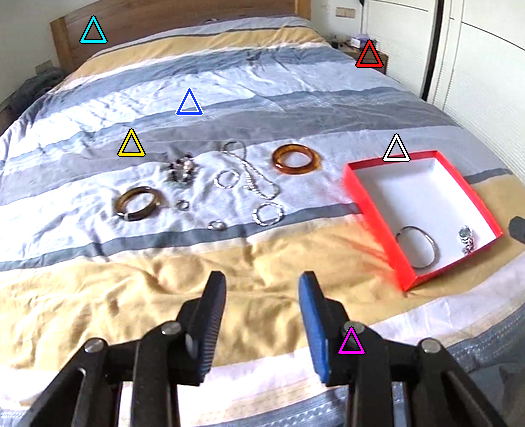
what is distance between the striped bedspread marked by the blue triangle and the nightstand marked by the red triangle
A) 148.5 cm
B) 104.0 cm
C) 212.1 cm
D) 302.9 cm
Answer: A
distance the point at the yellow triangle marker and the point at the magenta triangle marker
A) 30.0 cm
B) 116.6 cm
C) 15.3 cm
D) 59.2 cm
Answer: D
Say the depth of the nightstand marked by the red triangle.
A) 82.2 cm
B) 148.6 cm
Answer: B
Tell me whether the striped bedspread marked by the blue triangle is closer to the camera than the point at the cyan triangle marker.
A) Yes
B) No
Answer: A
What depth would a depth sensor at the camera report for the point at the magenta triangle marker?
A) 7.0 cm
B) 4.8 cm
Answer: A
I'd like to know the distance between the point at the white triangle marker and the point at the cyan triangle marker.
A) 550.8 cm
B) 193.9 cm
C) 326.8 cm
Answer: B
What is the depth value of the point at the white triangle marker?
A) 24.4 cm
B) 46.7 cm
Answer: B
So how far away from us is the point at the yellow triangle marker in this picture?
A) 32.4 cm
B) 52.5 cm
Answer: B
